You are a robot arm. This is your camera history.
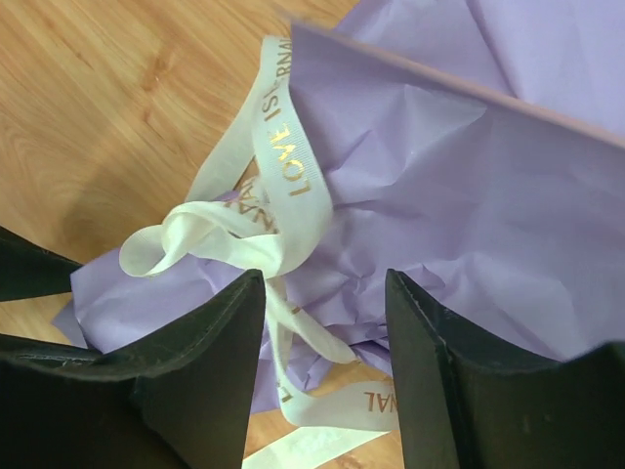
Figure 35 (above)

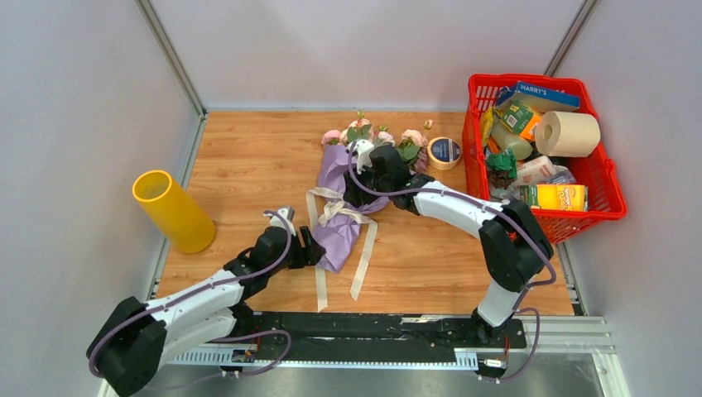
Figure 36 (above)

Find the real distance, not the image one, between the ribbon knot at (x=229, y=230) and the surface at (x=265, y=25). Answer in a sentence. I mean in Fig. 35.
It comes to 15.9 centimetres.
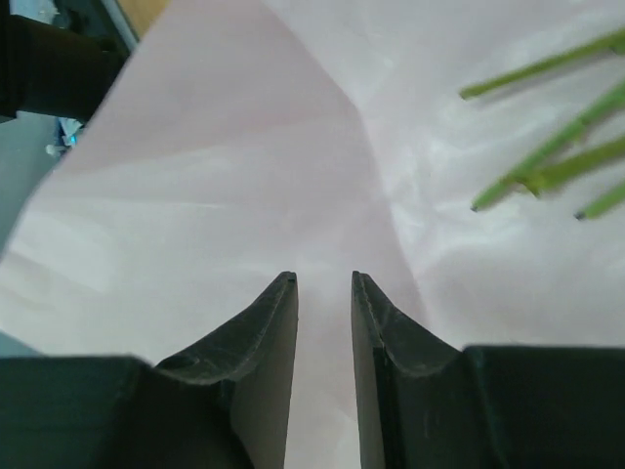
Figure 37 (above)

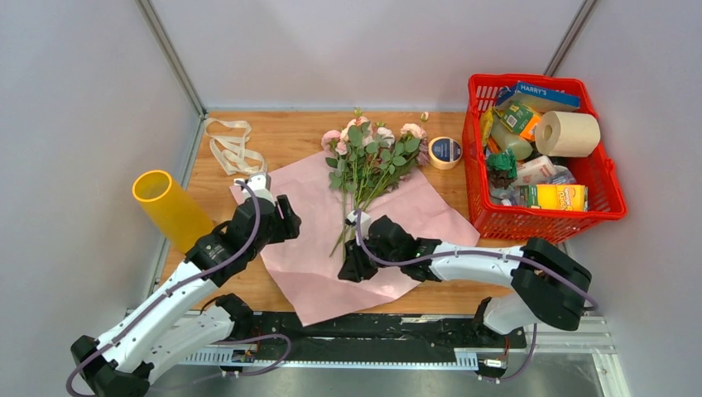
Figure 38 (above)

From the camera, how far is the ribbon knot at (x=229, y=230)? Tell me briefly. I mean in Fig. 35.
Looks like 18.4 centimetres.
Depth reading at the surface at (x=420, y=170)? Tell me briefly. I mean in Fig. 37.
19.1 centimetres, roughly.
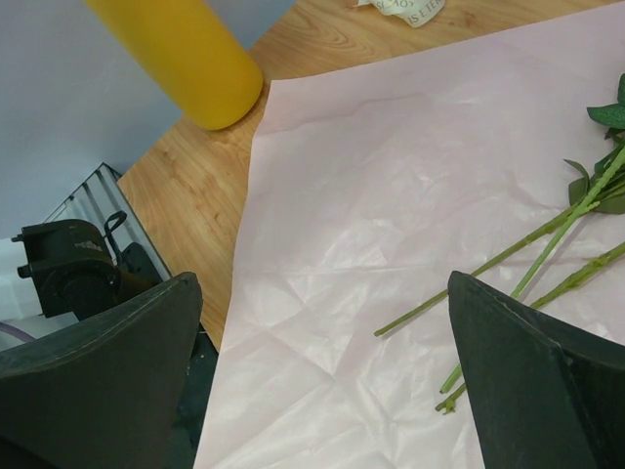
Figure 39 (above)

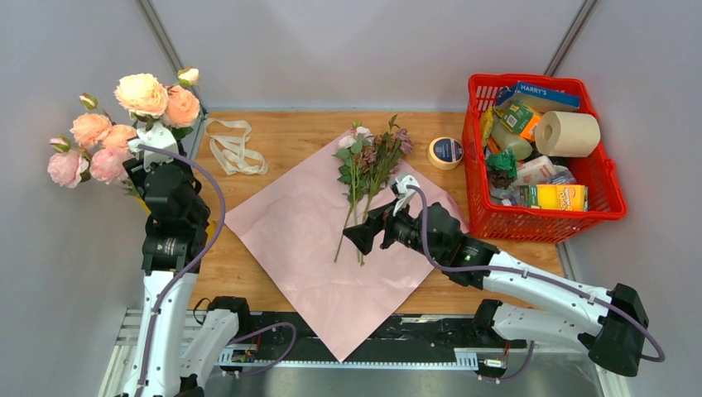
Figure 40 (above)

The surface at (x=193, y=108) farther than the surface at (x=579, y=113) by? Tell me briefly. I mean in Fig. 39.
Around 18.1 centimetres deeper.
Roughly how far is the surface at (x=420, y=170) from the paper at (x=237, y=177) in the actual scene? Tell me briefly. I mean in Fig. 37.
About 10.8 centimetres, straight-line.
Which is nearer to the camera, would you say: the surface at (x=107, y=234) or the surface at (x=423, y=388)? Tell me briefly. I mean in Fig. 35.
The surface at (x=423, y=388), by the look of it.
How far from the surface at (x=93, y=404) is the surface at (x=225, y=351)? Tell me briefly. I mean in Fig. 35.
~4.9 centimetres
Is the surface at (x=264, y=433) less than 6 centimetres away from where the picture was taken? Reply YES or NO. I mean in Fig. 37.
NO
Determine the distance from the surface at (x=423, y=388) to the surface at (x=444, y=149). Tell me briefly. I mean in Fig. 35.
About 10.8 centimetres.
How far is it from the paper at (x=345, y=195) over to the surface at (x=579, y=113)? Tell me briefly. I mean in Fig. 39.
23.0 centimetres
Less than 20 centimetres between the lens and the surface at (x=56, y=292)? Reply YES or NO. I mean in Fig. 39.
NO
